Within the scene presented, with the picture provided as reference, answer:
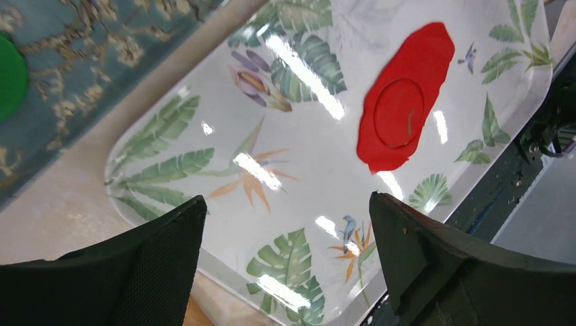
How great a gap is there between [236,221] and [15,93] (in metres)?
0.17

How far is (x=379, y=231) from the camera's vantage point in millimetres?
137

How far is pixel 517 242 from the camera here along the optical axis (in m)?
0.48

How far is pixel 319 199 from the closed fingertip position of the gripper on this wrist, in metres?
0.14

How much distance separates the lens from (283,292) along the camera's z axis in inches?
11.57

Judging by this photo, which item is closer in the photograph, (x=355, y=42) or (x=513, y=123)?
(x=355, y=42)

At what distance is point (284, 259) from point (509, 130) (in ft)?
1.11

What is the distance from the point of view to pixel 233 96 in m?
0.22

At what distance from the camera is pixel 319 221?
28.8 cm

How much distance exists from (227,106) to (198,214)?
0.376ft

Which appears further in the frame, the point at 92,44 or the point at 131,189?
the point at 131,189

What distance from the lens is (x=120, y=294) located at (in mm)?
69

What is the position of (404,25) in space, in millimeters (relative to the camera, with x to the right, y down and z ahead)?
(104, -128, 272)

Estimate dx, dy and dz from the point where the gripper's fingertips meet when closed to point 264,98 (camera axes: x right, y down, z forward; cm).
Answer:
(-2.3, -7.1, 8.5)

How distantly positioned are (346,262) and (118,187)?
0.764 feet

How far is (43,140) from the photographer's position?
0.18 meters

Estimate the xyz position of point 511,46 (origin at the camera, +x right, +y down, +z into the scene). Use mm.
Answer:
(263, -140, 348)

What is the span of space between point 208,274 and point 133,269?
0.603 feet

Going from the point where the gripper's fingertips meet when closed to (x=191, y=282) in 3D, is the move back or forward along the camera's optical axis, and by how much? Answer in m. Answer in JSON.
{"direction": "back", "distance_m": 0.024}

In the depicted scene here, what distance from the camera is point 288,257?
0.28 m

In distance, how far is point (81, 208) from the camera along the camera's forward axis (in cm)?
20.1

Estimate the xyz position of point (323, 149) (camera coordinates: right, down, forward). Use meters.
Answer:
(0.028, -0.012, 0.268)

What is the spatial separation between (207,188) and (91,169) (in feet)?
0.26

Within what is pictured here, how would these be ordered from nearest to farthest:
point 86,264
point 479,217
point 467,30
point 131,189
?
point 86,264, point 131,189, point 467,30, point 479,217

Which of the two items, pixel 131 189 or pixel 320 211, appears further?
pixel 320 211

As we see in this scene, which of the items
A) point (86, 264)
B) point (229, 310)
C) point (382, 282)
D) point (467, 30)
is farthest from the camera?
point (382, 282)

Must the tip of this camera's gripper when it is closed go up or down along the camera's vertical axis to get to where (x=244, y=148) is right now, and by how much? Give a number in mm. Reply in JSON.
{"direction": "up", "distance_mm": 31}
